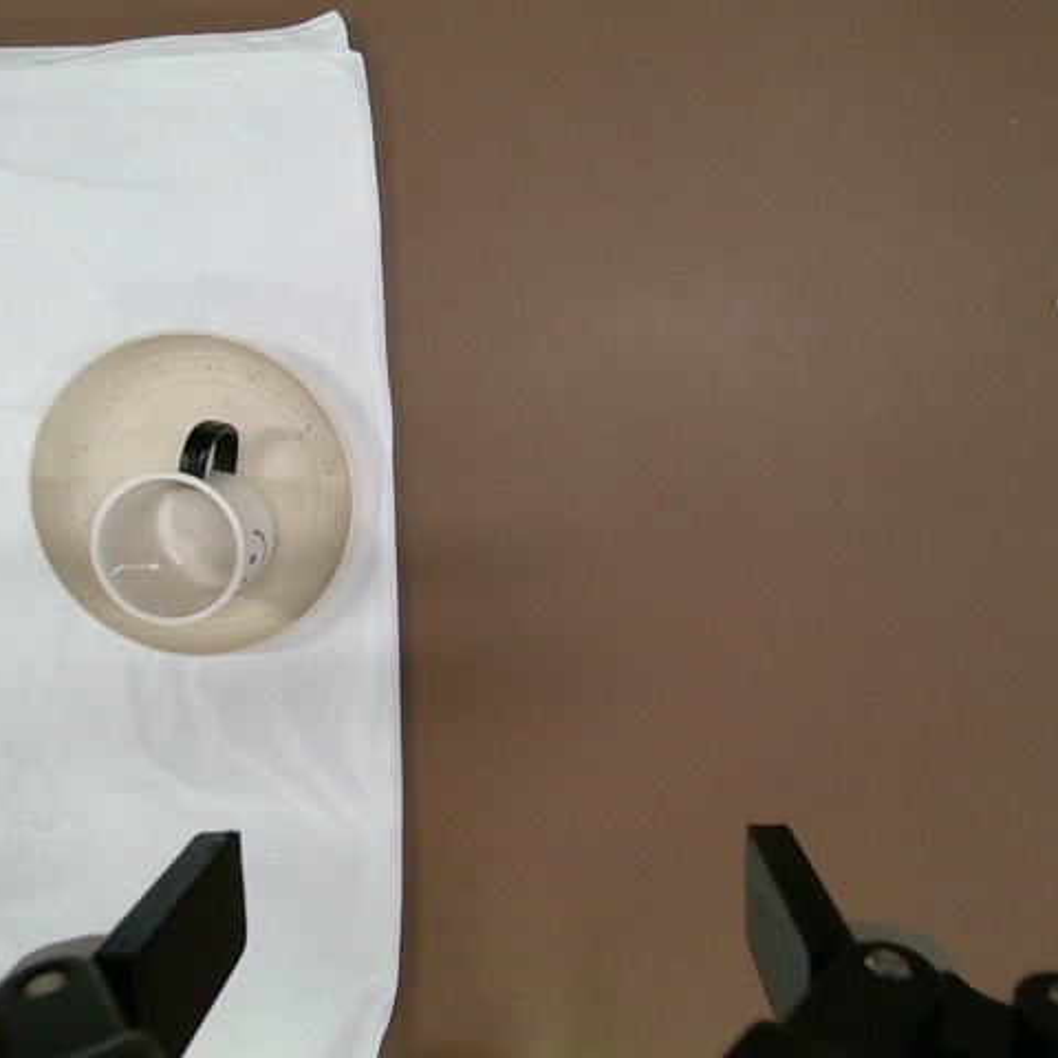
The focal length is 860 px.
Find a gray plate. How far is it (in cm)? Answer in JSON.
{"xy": [294, 430], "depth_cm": 60.1}
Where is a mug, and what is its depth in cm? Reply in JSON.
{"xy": [175, 554], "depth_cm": 61.2}
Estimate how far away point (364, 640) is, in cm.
62.7
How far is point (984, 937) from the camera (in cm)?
66.7
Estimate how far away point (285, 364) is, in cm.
58.8
